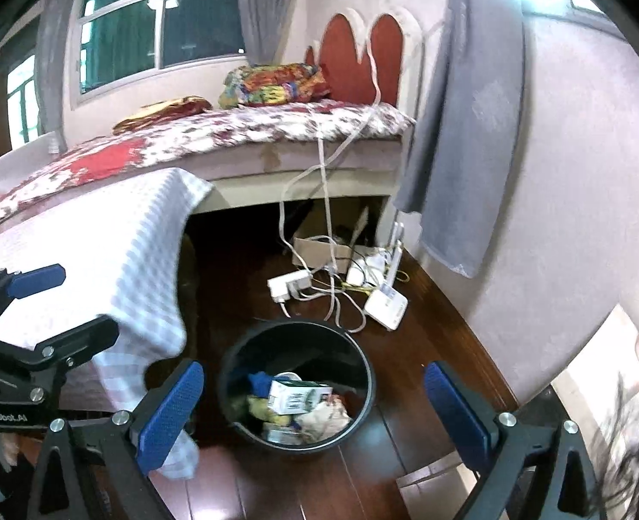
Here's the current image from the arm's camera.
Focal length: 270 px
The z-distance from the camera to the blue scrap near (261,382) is 0.446 metres.
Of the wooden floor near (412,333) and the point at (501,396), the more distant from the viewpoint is the wooden floor near (412,333).
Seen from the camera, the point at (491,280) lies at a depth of 0.581 metres.
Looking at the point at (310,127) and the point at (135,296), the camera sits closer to the point at (135,296).
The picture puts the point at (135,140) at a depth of 0.586 metres.
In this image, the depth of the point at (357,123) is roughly 0.698 metres.
